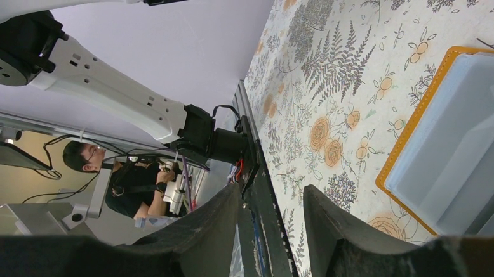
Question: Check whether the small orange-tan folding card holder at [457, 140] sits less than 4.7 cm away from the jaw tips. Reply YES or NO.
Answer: NO.

